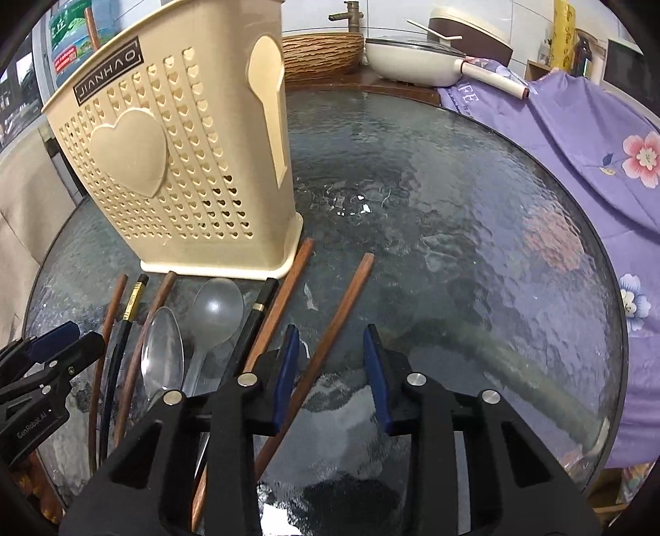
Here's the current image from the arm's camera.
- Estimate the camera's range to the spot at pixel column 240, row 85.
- 0.069 meters.
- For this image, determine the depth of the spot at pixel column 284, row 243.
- 0.155 meters.
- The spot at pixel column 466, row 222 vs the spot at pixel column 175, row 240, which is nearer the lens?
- The spot at pixel column 175, row 240.
